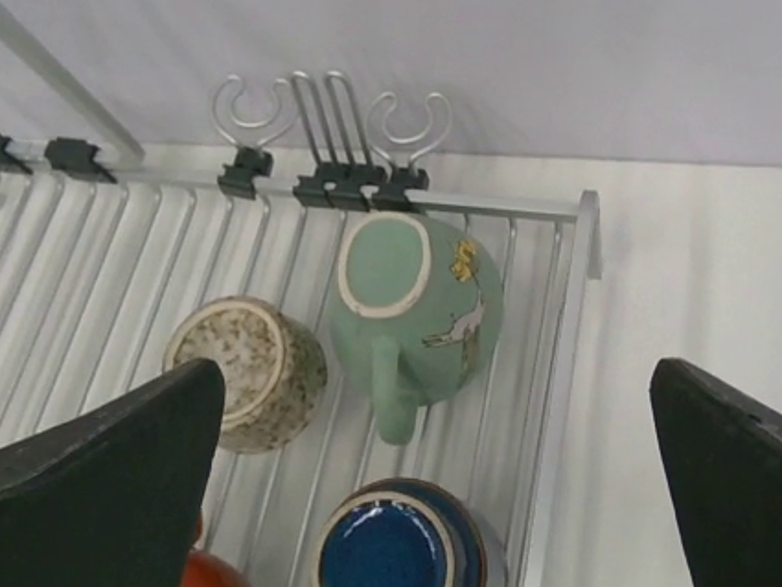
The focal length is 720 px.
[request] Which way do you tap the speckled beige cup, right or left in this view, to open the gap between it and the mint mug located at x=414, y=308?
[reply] Left
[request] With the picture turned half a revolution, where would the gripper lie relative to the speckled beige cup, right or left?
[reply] Left
